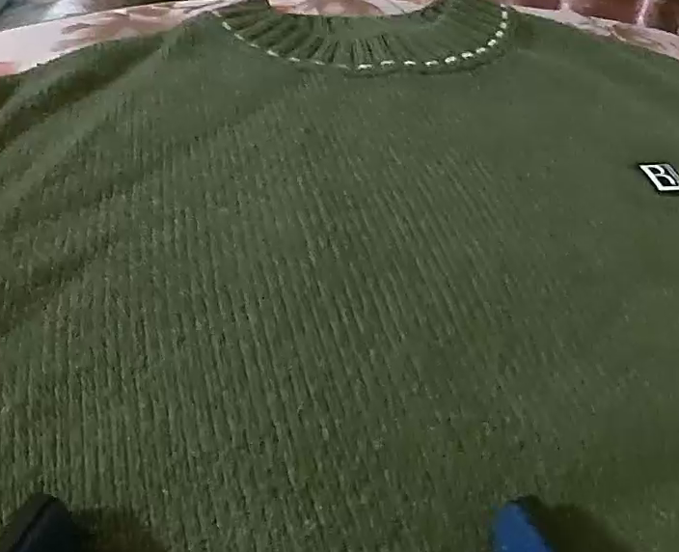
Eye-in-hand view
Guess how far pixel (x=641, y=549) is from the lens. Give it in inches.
Somewhere near 4.3 in.

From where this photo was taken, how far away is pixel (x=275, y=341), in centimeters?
That's 14.0 cm.

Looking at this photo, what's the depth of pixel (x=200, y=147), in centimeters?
Around 19.4 cm.

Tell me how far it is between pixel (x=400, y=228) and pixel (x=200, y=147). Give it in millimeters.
~74 mm

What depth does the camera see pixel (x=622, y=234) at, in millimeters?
184 mm, roughly.

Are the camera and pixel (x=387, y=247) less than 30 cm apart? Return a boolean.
True

